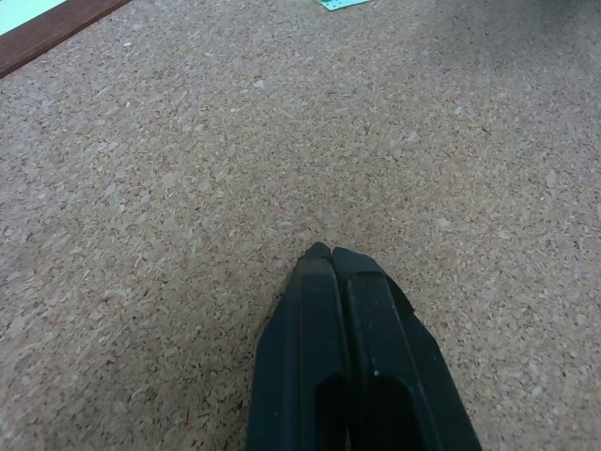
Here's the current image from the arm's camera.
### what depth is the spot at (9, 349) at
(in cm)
9.1 centimetres.

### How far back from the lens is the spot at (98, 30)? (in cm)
15.3 centimetres.

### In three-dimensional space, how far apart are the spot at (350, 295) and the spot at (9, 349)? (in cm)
8.6 centimetres.

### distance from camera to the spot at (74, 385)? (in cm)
8.8 centimetres.

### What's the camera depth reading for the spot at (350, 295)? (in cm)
7.4 centimetres.

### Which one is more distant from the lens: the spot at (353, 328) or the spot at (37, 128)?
The spot at (37, 128).

